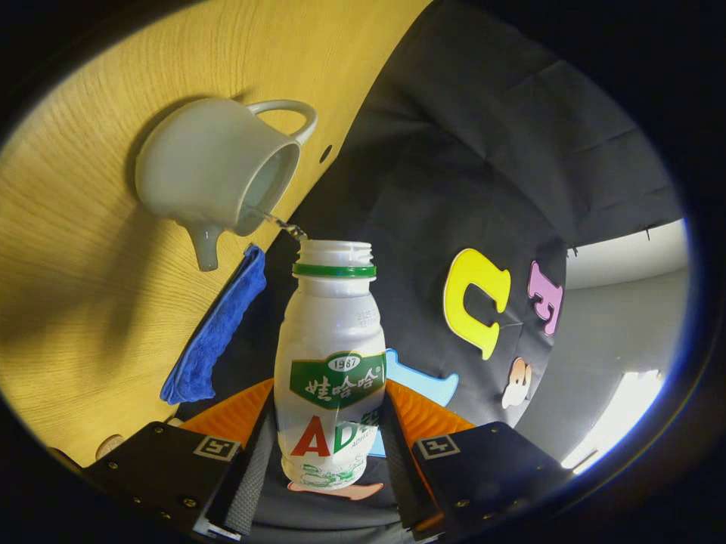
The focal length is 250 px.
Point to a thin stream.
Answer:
(283, 224)

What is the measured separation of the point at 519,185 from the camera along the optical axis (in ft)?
2.022

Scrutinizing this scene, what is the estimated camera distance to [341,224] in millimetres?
546

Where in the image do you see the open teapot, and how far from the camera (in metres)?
(215,170), 0.073 metres

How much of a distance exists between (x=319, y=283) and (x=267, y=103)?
128 millimetres

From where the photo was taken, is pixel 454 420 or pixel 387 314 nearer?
pixel 454 420

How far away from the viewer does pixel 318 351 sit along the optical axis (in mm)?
91

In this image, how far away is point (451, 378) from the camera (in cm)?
54.2

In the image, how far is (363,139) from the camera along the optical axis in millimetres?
560

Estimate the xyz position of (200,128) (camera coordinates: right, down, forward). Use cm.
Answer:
(-6.4, -7.0, 6.6)

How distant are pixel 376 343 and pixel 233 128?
122 millimetres

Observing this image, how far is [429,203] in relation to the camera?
0.623 metres

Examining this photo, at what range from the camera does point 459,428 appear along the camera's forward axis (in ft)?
0.250

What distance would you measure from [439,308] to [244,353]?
45.6 centimetres

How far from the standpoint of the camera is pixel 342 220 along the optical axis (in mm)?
549

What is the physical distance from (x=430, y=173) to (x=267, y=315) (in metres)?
0.582

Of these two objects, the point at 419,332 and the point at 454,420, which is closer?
the point at 454,420

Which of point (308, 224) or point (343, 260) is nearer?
point (343, 260)

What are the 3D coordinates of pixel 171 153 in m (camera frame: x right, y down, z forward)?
(-0.075, -0.058, 0.064)
